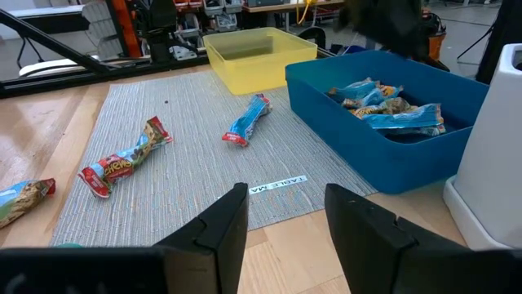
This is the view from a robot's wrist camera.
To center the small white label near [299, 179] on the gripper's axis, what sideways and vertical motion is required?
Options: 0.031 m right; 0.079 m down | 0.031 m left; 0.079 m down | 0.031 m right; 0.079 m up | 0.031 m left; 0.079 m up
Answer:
0.031 m right; 0.079 m down
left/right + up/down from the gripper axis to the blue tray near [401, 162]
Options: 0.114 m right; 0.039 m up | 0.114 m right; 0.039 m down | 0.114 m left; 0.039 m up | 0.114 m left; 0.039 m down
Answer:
0.114 m right; 0.039 m down
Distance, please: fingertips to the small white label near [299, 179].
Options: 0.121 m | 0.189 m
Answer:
0.189 m
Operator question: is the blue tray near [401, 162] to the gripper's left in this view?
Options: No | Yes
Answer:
No
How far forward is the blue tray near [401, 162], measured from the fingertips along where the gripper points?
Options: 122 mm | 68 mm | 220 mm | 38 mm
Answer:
122 mm
